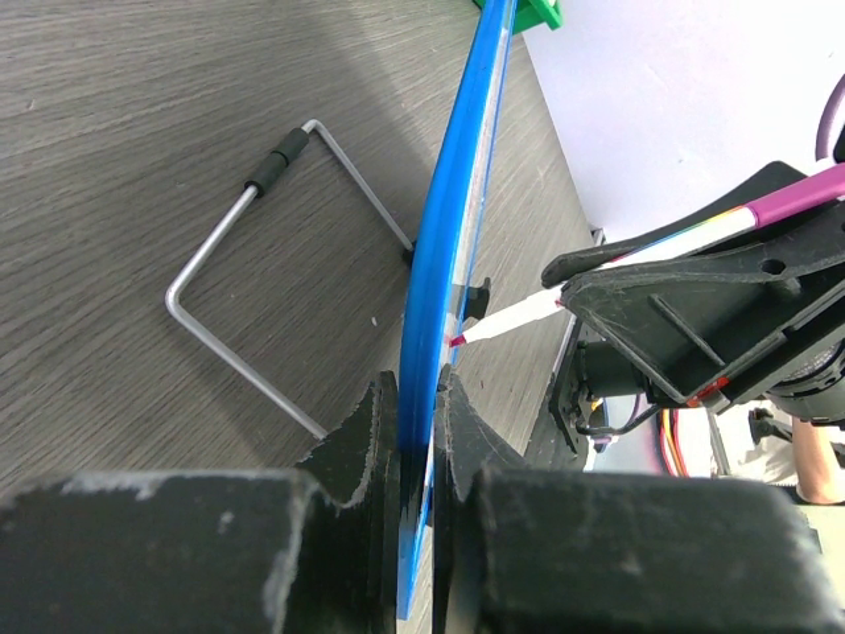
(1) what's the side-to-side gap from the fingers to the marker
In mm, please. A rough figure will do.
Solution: Right 162 millimetres.
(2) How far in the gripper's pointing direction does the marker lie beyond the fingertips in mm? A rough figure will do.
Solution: Around 88 millimetres.
